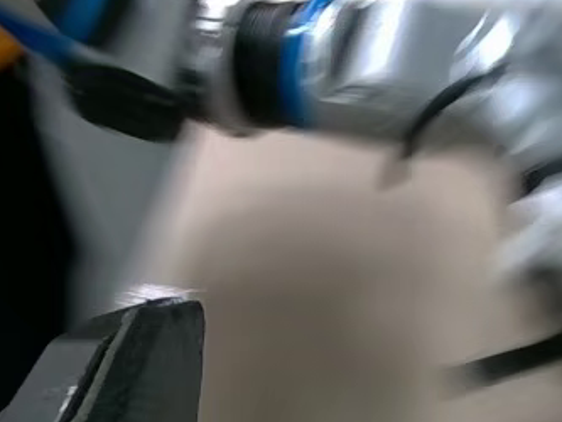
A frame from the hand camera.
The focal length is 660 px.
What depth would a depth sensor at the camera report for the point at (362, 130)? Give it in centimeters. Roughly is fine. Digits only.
30
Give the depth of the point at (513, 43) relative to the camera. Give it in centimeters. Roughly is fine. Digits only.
26
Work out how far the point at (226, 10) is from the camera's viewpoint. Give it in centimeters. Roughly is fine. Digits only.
31
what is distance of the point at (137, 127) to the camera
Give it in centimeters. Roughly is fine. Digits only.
34
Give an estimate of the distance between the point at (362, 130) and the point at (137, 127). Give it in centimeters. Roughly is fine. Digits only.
11
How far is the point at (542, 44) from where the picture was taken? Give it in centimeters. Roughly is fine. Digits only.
26
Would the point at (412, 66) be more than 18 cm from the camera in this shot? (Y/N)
Y
